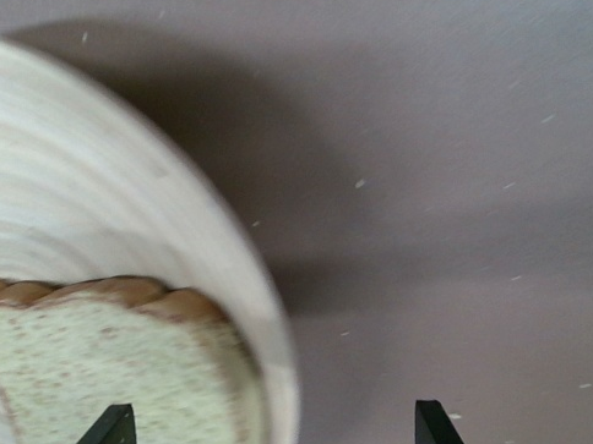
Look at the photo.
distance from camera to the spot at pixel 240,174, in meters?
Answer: About 0.240 m from the camera.
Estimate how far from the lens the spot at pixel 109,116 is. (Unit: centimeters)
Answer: Around 19.8 cm.
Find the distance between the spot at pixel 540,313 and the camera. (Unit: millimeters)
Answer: It's roughly 246 mm from the lens.
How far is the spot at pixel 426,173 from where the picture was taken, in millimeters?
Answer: The camera is 228 mm from the spot at pixel 426,173.
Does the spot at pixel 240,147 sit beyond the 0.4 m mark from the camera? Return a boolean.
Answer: false
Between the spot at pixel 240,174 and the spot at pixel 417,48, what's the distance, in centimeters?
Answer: It's about 10.1 cm.
